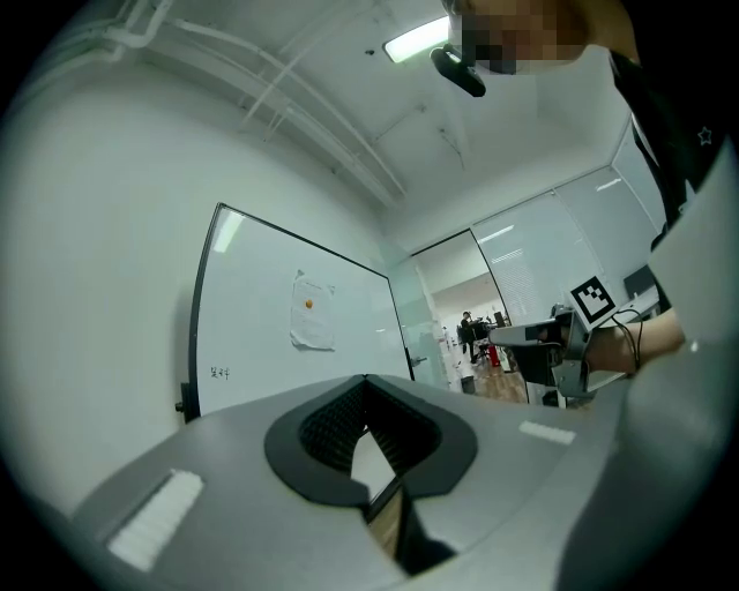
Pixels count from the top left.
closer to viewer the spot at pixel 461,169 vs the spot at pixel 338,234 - the spot at pixel 338,234
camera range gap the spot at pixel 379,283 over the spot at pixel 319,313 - 0.56 meters
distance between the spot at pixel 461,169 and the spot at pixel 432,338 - 2.58 meters
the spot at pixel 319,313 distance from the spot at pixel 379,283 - 0.64 meters
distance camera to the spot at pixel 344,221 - 1.84 meters
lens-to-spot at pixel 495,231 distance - 1.84 meters
